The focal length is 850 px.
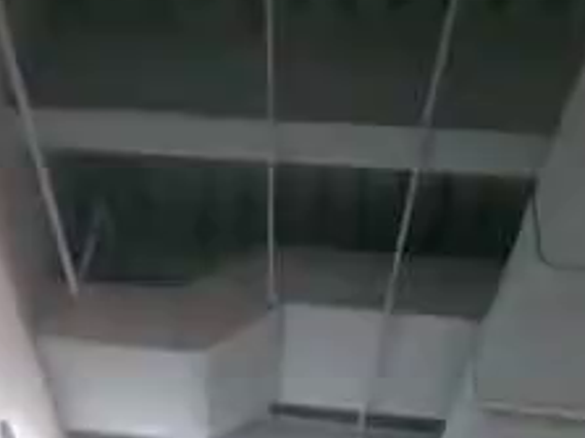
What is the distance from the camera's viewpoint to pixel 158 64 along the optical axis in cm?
98.2

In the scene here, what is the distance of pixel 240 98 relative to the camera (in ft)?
3.139

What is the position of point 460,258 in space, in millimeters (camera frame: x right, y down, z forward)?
(207, 53, 1188)

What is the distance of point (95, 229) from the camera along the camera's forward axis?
3.917 ft

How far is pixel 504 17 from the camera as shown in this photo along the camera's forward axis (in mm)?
1005

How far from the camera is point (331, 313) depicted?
1.158m

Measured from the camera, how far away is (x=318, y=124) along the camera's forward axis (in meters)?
0.939

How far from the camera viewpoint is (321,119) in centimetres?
94.1

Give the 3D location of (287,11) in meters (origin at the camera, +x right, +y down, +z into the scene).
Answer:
(-0.011, -0.236, 1.017)

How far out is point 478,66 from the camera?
97.5 cm

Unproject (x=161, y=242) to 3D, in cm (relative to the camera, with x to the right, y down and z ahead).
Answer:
(-18.8, 3.3, 121.3)

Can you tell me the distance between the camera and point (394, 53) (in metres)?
0.987
